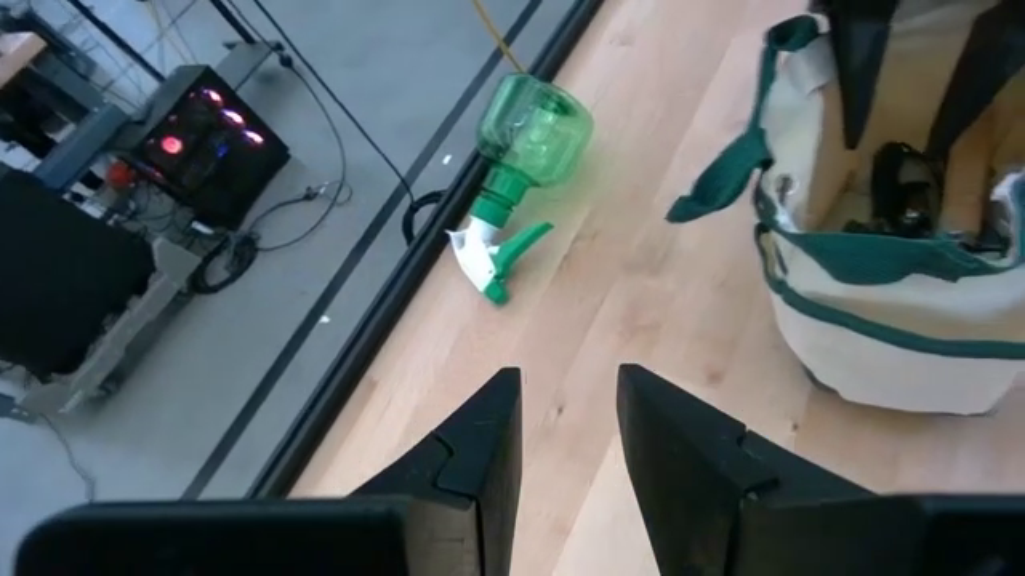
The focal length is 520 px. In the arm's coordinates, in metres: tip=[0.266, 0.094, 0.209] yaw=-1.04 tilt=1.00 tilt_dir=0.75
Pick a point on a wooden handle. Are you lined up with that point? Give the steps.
Wooden handle: pixel (966, 191)
Where the gripper would land if lowered vertically: (668, 550)
Offset right in the image ≈ 0.159 m
Offset up in the image ≈ 0.120 m
Image right, in the arm's axes = (cos(yaw), sin(yaw)) = (cos(-1.04), sin(-1.04)) = (0.506, -0.862)
Image up, in the arm's axes = (-sin(yaw), cos(yaw)) = (0.862, 0.506)
Move = offset right × image right + offset up × image up = 0.159 × (0.506, -0.862) + 0.120 × (0.862, 0.506) = (0.184, -0.076) m
New position = tip + move = (0.266, 0.094) + (0.184, -0.076) = (0.450, 0.018) m
Length of the move = √(0.184² + (-0.076)²) = 0.199 m
Lined up (within 0.02 m)? 0.199 ≥ 0.02, so no
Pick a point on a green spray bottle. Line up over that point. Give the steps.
Green spray bottle: pixel (535, 128)
Where the gripper would land if lowered vertically: (668, 550)
Offset right in the image ≈ -0.046 m
Offset up in the image ≈ 0.290 m
Image right, in the arm's axes = (cos(yaw), sin(yaw)) = (cos(-1.04), sin(-1.04)) = (0.506, -0.862)
Image up, in the arm's axes = (-sin(yaw), cos(yaw)) = (0.862, 0.506)
Move = offset right × image right + offset up × image up = -0.046 × (0.506, -0.862) + 0.290 × (0.862, 0.506) = (0.227, 0.186) m
New position = tip + move = (0.266, 0.094) + (0.227, 0.186) = (0.493, 0.280) m
Length of the move = √(0.227² + 0.186²) = 0.293 m
Lined up to begin with (within 0.02 m)? 0.293 ≥ 0.02, so no
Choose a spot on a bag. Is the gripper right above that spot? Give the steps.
Bag: pixel (899, 309)
Where the gripper would land if lowered vertically: (668, 550)
Offset right in the image ≈ 0.112 m
Offset up in the image ≈ 0.066 m
Image right, in the arm's axes = (cos(yaw), sin(yaw)) = (cos(-1.04), sin(-1.04)) = (0.506, -0.862)
Image up, in the arm's axes = (-sin(yaw), cos(yaw)) = (0.862, 0.506)
Move = offset right × image right + offset up × image up = 0.112 × (0.506, -0.862) + 0.066 × (0.862, 0.506) = (0.114, -0.063) m
New position = tip + move = (0.266, 0.094) + (0.114, -0.063) = (0.380, 0.031) m
Length of the move = √(0.114² + (-0.063)²) = 0.130 m
Lined up (within 0.02 m)? 0.130 ≥ 0.02, so no
